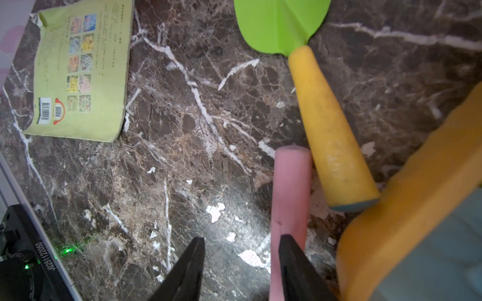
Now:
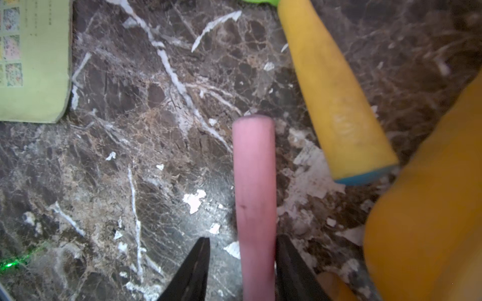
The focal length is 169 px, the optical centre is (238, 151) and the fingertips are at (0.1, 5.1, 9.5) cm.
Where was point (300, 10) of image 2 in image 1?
[305, 65]
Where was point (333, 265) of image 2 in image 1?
[333, 279]
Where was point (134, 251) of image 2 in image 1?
[165, 249]
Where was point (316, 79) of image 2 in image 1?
[315, 124]
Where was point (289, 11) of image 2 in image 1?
[296, 65]
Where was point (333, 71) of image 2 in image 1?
[328, 120]
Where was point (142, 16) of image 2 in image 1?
[181, 61]
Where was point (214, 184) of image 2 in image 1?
[232, 200]
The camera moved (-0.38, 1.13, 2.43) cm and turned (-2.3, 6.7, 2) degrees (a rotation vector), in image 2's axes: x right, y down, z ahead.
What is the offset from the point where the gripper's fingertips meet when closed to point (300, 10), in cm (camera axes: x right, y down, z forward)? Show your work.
Same point in image 1: (305, 65)
Lens distortion: small
Without the rotation = (305, 65) rotated by (2.3, -6.7, -2) degrees = (281, 58)
Shift in y = 58 - 10 = 48 px
Pixels from centre = 58 - 151 = -93 px
Depth = (focal length * move down - pixels from centre * move ahead) / shift = (169 * 1.13 - (-93) * 2.43) / 48 = (190.97 - (-225.99)) / 48 = 416.96 / 48 = 8.7 cm
Right of the camera ≈ 3.2 cm
Down from the camera ≈ -6.7 cm
Offset = (right, down, depth) - fingertips = (3.2, -6.7, 8.7) - (0.1, 5.1, 9.5) = (3.1, -11.8, -0.8) cm
Between the fingers? no
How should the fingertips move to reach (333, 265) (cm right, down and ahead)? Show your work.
Same point in image 1: (333, 279)
Lens distortion: small
Without the rotation = (333, 279) rotated by (2.3, -6.7, -2) degrees = (310, 259)
Shift in x = 310 - 333 = -23 px
Pixels from centre = 310 - 238 = 72 px
Depth = (focal length * move right - pixels from centre * move ahead) / shift = (169 * (-0.38) - 72 * 2.43) / (-23) = (-64.22 - 174.96) / (-23) = -239.18 / (-23) = 10.4 cm
Right of the camera ≈ 5.9 cm
Down from the camera ≈ 6.6 cm
Offset = (right, down, depth) - fingertips = (5.9, 6.6, 10.4) - (0.1, 5.1, 9.5) = (5.8, 1.5, 0.9) cm
Between the fingers? no
